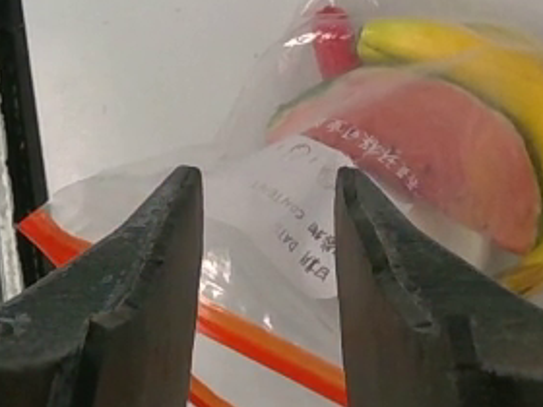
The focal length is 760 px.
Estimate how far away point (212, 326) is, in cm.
26.1
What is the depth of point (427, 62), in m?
0.375
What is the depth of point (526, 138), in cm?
37.3
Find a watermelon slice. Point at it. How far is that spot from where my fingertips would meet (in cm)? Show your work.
Where the fingertips would meet: at (266, 182), depth ≈ 14.9 cm
Watermelon slice: at (414, 130), depth ≈ 33.7 cm
Forward = object depth − fingertip depth = 33.7 − 14.9 = 18.8 cm
Right of the fingertips ≈ 6.3 cm
Down from the fingertips ≈ -0.2 cm
Straight-line distance = √(forward² + right² + down²) = √(18.8² + 6.3² + (-0.2)²) = 19.8 cm
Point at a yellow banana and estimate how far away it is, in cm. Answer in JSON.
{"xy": [505, 72], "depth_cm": 36.9}
